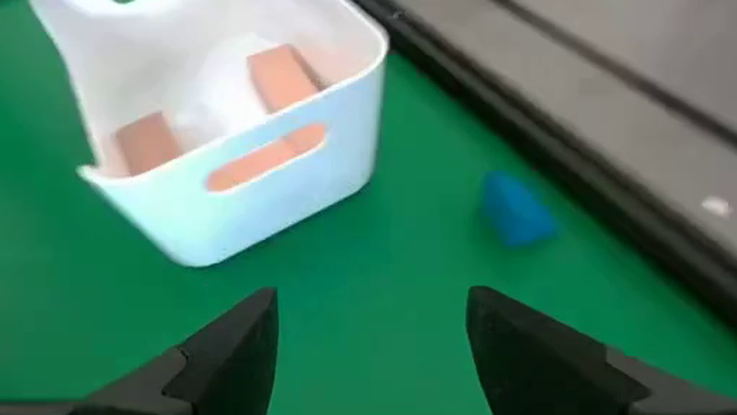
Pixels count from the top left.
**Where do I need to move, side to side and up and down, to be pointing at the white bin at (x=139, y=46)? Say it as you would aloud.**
left by fourteen centimetres, then up by six centimetres

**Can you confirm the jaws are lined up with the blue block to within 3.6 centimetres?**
no

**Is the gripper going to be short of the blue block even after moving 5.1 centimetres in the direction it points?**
yes

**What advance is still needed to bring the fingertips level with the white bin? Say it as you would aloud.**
twenty-five centimetres

